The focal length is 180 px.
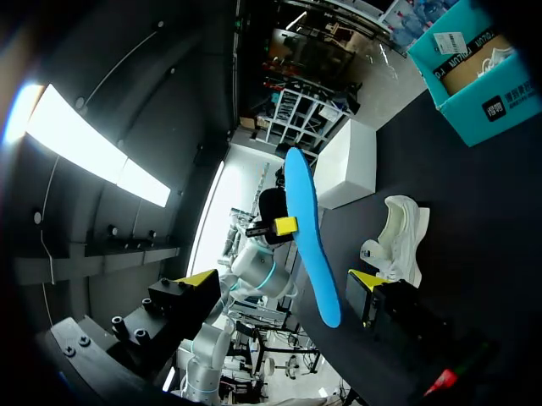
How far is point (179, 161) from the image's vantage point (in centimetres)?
383.8

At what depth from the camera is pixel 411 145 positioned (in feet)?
1.458

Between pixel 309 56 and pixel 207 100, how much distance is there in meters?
3.222

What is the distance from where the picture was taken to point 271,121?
399.1 centimetres

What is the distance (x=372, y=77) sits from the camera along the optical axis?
7.500 ft

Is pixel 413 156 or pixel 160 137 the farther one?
pixel 160 137

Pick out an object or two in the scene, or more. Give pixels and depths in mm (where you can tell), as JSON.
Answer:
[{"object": "insole", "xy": [312, 244], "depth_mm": 223}, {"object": "shoebox", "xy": [474, 80]}]

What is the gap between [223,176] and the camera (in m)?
4.994

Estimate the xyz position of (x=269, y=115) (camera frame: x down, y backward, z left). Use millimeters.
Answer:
(-2209, -3819, 336)

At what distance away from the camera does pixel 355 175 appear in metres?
0.588

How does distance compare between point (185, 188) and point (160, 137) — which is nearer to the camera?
point (160, 137)

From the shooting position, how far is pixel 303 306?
890mm

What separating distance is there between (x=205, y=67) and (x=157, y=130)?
1631 mm

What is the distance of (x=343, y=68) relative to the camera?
152.57 inches

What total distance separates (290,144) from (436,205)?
5108 millimetres

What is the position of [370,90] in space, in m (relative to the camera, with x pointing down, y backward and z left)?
(-2.056, -2.319, -1.504)

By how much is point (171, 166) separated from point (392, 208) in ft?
14.306

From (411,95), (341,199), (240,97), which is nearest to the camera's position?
(341,199)
